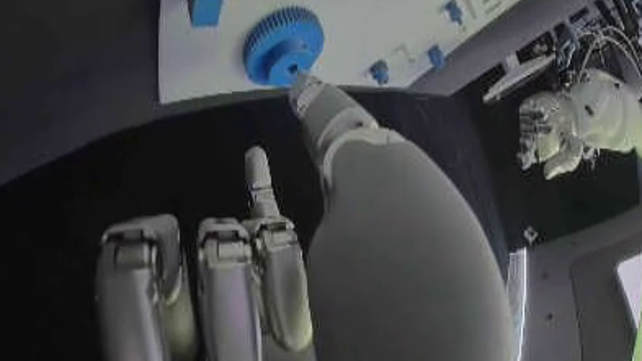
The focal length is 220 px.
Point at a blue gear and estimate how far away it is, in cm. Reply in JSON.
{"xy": [289, 41], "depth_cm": 13.1}
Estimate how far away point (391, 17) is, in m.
0.16
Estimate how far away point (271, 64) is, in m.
0.14
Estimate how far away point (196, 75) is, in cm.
13.0
